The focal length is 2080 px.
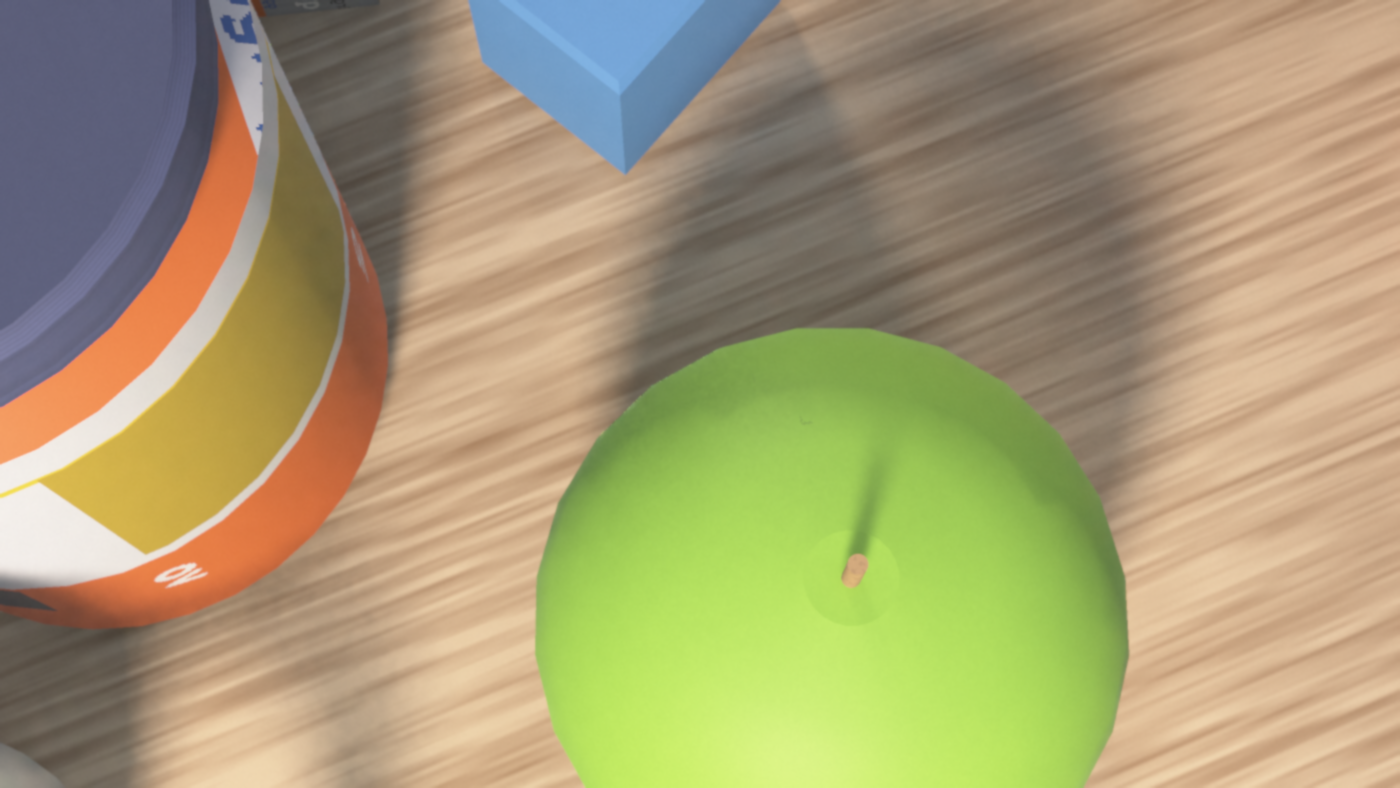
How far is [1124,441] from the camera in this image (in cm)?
34.1

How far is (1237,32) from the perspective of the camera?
14.12 inches

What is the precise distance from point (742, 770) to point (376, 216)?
0.133m

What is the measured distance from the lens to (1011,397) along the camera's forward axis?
28.3 cm

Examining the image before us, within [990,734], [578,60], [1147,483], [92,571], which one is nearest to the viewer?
[990,734]

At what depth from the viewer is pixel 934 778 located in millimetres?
258

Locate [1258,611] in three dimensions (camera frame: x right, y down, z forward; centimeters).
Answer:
(9.0, 3.5, 33.4)

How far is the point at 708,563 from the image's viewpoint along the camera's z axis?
0.260 meters

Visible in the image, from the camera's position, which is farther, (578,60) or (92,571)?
(578,60)

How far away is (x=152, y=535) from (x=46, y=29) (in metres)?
0.082

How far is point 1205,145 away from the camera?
1.160 feet

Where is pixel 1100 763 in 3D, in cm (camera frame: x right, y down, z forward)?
(6.3, 5.8, 32.8)

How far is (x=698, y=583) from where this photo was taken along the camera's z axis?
26.0cm

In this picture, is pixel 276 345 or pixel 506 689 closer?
pixel 276 345

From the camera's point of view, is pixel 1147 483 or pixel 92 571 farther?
pixel 1147 483

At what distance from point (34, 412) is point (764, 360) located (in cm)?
9.7

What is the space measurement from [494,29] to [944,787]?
0.477ft

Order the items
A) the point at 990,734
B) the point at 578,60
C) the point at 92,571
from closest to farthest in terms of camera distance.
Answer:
the point at 990,734
the point at 92,571
the point at 578,60

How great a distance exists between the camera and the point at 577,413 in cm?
34.1

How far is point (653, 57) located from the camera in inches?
12.49

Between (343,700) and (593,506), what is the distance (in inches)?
3.00

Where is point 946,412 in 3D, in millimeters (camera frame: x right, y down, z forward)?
(32, 2, 270)

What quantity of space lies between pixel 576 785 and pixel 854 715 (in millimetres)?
84
